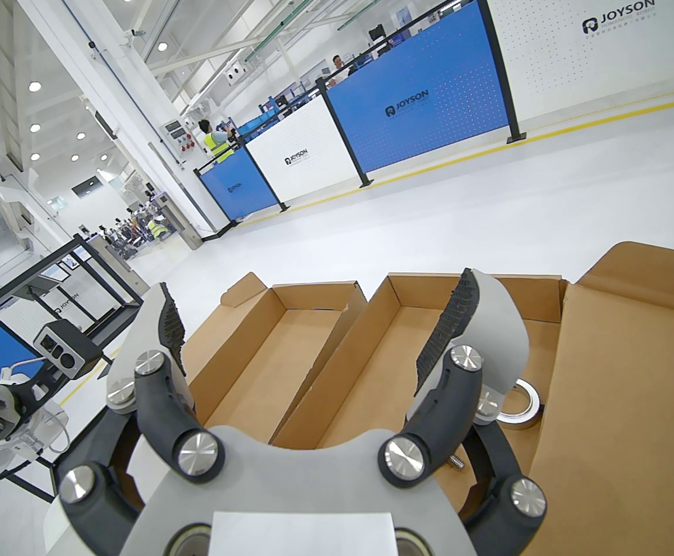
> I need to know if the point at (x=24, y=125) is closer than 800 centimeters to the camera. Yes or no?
yes
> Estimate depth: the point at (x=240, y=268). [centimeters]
293.1 centimeters
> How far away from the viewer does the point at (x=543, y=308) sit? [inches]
13.1 inches
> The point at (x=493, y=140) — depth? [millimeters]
2485 millimeters
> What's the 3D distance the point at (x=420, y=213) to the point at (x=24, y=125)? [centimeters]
609.5 centimeters
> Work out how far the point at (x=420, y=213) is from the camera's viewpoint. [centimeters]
209.9 centimeters
